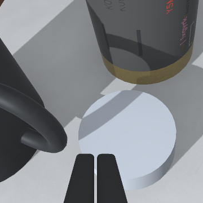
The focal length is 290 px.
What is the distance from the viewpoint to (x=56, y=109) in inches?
7.96

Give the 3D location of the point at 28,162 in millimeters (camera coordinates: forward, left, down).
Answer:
(184, 47, 40)

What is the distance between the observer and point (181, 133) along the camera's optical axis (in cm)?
17.6

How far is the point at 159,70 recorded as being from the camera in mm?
187

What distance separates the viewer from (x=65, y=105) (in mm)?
203

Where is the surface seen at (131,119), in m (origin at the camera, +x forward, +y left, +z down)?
(0.162, -0.017, 0.010)

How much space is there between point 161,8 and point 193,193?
0.098 metres

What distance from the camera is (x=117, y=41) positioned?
168 mm

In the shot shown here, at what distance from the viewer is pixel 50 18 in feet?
0.834

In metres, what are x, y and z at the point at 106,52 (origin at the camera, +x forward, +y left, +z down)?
(0.188, -0.003, -0.032)

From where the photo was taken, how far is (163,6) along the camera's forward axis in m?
0.144

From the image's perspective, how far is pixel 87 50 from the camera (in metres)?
0.226

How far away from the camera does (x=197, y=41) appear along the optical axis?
210mm

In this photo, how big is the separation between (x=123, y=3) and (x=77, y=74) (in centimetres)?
8.4
